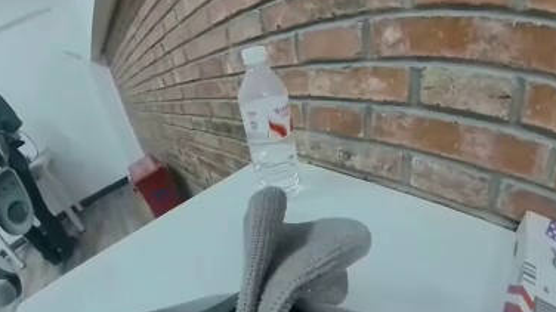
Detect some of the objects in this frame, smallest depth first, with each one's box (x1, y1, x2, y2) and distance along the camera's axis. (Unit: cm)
- clear plastic bottle: [238, 46, 299, 194], 27.3 cm
- red box: [129, 155, 183, 217], 122.0 cm

